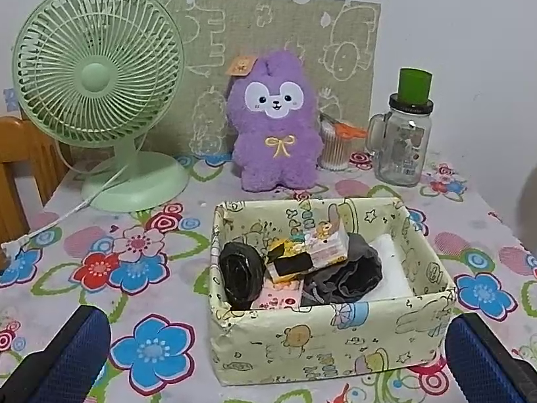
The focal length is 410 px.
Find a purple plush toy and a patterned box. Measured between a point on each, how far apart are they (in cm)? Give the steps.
Purple plush toy: at (276, 126), depth ≈ 59.6 cm
Patterned box: at (330, 343), depth ≈ 29.4 cm
Offset across the image ≈ 21.9 cm
Depth offset = 59.6 - 29.4 = 30.2 cm
Straight-line distance = √(offset across the image² + depth offset²) = √(21.9² + 30.2²) = 37.3 cm
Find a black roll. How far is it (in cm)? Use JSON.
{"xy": [241, 267], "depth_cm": 32.3}
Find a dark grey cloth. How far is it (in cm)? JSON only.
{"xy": [353, 274], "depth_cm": 37.1}
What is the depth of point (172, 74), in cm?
47.2
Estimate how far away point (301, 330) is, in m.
0.279
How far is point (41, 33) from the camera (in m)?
0.382
